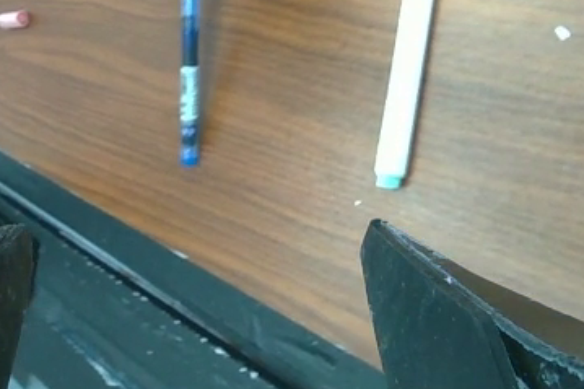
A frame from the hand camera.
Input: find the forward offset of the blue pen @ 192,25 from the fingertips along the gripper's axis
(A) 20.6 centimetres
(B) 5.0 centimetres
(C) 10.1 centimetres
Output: A
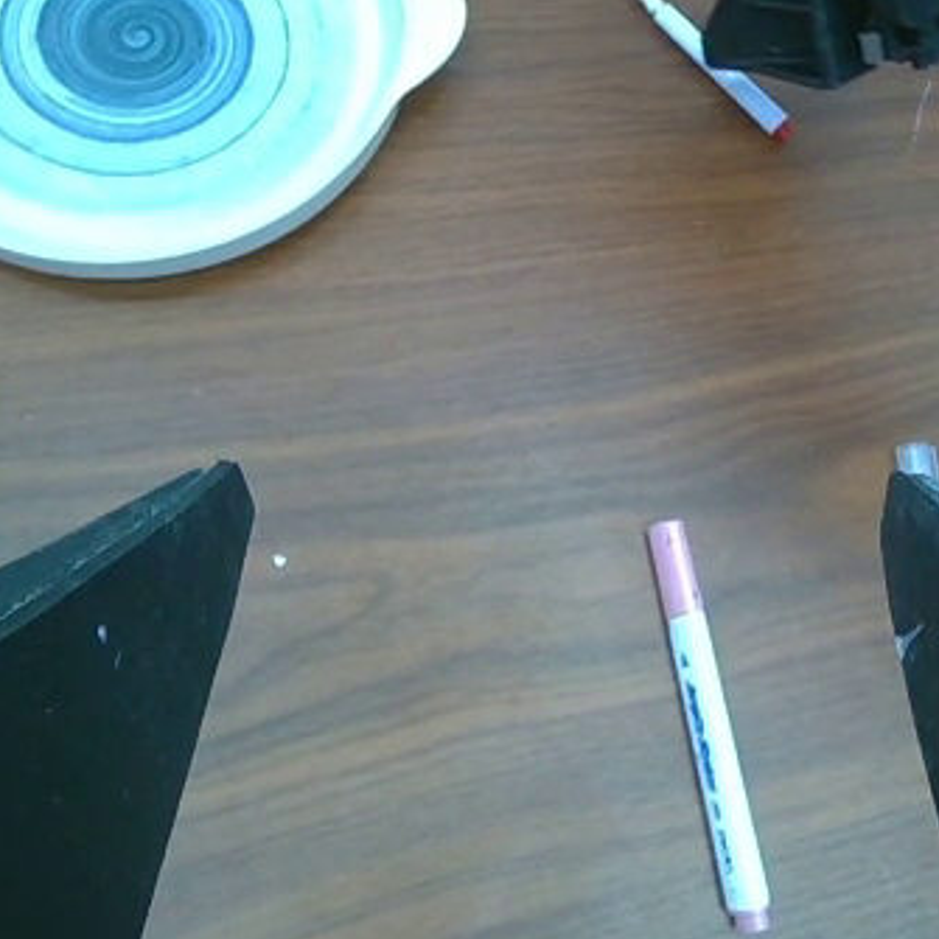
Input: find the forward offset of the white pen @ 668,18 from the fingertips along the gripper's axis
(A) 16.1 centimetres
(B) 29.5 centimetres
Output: B
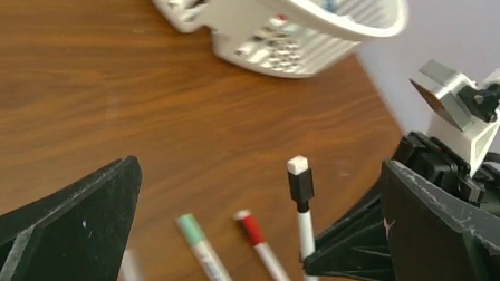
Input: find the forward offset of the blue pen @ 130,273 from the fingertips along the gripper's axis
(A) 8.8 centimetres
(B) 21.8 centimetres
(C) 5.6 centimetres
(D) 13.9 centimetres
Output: C
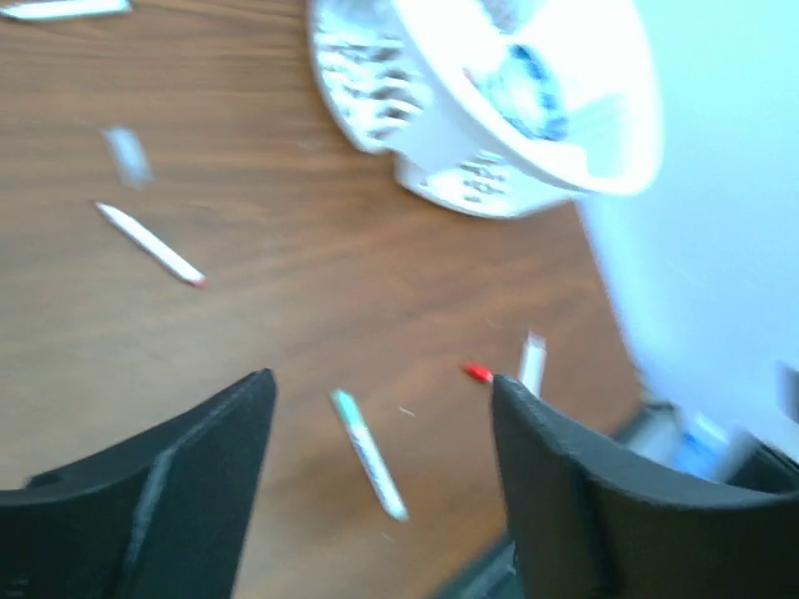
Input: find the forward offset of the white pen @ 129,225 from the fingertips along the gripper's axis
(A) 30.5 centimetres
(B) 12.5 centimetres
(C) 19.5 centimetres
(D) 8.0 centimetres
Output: C
